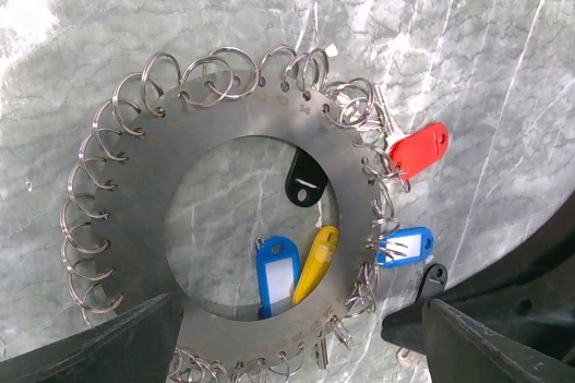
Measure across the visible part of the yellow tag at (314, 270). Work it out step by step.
Real size ≈ 4.1 cm
Endpoints: (304, 299), (331, 226)
Size in the image = √((331 - 304)² + (299 - 226)²) = 78 px
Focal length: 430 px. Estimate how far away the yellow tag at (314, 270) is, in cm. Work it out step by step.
Distance from the camera = focal length · real size / size in the image = 430 · 4.1 / 78 = 22.6 cm
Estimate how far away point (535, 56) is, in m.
0.288
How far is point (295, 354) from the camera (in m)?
0.226
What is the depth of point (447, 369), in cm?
12.1
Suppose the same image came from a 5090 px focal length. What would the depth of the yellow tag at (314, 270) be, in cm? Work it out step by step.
Distance from the camera = focal length · real size / size in the image = 5090 · 4.1 / 78 = 267.6 cm
